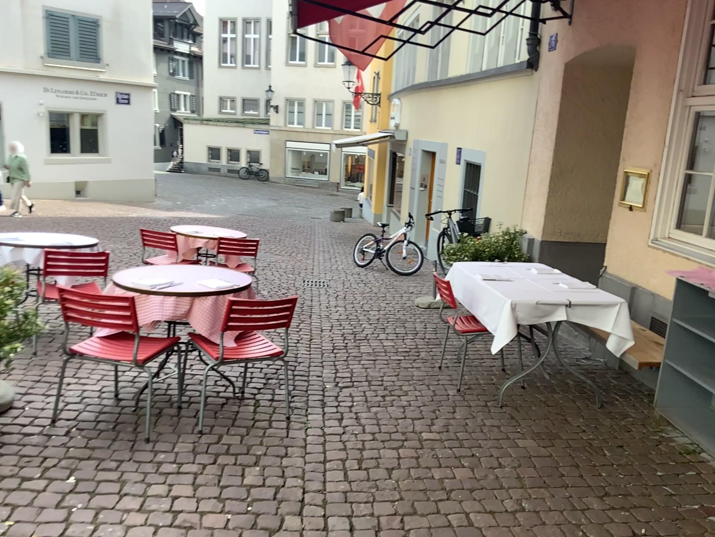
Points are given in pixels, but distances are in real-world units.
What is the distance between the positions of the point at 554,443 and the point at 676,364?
2.82 feet

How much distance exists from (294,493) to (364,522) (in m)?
0.40

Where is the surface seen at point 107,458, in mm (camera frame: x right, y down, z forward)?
(-1232, 934, 3043)

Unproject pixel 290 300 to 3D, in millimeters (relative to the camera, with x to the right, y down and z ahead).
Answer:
(-373, 181, 3483)

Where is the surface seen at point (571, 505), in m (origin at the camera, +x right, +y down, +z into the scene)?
(0.97, 1.08, 2.81)

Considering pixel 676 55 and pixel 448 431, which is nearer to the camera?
pixel 448 431

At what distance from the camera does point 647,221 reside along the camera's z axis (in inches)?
176

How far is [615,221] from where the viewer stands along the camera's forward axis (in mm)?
4762

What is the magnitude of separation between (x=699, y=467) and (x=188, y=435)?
106 inches

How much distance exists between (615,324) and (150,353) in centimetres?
271

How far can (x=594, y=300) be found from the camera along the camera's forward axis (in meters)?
3.78

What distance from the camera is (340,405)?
394 cm

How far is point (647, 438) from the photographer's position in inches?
141

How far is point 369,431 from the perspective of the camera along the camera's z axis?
11.6 feet

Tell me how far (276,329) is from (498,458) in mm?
1369

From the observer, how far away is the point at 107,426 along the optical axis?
3.41 metres

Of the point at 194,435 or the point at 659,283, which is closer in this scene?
the point at 194,435

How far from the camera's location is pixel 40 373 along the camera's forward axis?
13.3 feet

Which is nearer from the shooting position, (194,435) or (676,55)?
(194,435)

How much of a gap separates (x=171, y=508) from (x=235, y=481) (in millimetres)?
352

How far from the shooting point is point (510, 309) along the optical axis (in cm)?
379
